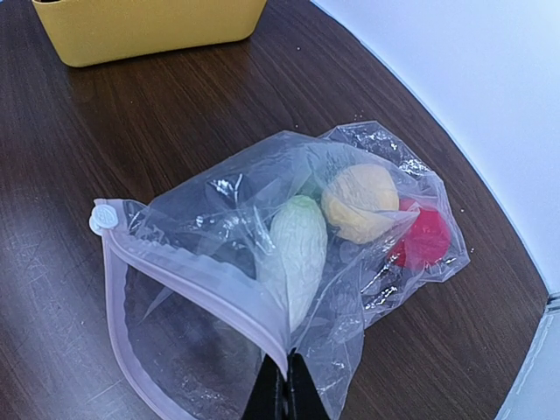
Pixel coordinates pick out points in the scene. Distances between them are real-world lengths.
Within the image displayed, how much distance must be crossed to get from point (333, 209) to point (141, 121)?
227 millimetres

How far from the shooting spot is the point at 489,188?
41.9 centimetres

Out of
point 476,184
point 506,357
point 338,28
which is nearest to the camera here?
point 506,357

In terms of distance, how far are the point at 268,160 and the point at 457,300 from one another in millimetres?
290

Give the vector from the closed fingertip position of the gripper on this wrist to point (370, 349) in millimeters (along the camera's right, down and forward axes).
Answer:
(86, 90, 180)

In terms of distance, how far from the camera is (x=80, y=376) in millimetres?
189

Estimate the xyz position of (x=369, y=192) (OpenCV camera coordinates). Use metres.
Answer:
(0.085, -0.015, 0.287)

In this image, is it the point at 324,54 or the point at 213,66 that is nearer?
the point at 213,66

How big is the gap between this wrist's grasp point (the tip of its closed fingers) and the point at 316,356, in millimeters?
190

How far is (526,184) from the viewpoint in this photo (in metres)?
0.377

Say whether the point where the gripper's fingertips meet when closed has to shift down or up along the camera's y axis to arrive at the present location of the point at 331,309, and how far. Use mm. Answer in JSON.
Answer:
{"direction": "down", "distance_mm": 46}

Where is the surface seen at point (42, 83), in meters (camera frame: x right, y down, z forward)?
(-0.315, -0.163, 0.273)

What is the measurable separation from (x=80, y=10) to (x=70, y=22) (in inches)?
0.81

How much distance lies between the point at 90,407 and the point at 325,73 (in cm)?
48.8

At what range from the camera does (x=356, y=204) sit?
28.2 cm

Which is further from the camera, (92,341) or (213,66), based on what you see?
(213,66)

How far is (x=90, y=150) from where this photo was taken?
265 millimetres

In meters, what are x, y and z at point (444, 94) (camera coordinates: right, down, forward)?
(0.267, -0.189, 0.422)

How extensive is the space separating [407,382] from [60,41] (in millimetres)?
548

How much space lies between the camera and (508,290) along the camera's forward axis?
0.354m

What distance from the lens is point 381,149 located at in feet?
1.215

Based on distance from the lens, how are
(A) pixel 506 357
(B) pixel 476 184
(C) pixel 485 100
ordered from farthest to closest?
(B) pixel 476 184 → (C) pixel 485 100 → (A) pixel 506 357

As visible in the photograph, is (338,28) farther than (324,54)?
Yes

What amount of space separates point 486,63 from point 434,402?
46.7cm

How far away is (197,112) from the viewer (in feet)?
1.034

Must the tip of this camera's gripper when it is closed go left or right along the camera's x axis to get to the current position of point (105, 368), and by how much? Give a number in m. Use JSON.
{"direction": "left", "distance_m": 0.157}

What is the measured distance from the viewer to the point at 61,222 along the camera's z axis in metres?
0.232
